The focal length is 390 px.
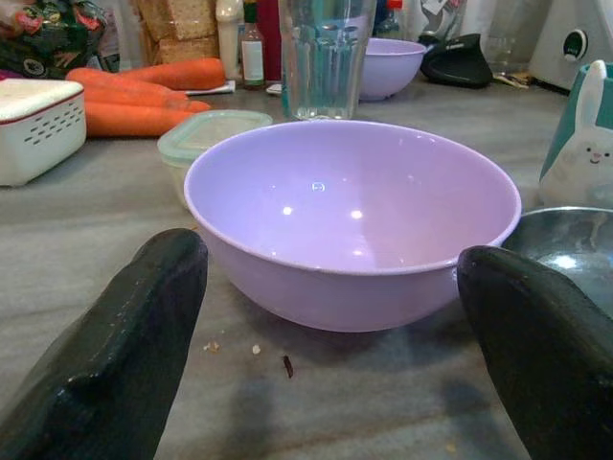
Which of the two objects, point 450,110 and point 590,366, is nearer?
point 590,366

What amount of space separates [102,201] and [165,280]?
9.21 inches

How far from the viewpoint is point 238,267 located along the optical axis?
5.33 inches

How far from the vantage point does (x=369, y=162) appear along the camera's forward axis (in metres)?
0.223

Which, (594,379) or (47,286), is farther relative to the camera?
(47,286)

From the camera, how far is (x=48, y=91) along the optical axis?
0.299 metres

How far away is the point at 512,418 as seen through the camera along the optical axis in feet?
0.257

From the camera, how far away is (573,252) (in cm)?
20.3

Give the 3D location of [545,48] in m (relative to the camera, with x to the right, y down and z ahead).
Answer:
(0.350, -0.273, 0.572)

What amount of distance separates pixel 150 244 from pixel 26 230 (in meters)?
0.208

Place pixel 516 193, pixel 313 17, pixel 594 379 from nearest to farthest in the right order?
pixel 594 379 < pixel 516 193 < pixel 313 17

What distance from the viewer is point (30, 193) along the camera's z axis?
281 mm

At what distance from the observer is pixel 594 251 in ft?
0.669

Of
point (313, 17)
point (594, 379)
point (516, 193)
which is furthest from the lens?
point (313, 17)

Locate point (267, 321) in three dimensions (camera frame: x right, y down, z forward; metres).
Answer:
(-0.019, 0.041, 0.178)

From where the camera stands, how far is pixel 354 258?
205 millimetres

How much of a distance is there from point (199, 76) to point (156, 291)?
0.511 m

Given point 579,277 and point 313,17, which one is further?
point 313,17

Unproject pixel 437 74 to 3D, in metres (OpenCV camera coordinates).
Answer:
(0.193, -0.240, 0.587)

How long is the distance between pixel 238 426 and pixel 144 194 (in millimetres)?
200

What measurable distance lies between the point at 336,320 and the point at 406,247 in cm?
8.2

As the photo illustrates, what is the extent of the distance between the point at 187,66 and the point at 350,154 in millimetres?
384

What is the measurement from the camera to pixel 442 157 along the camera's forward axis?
203 millimetres
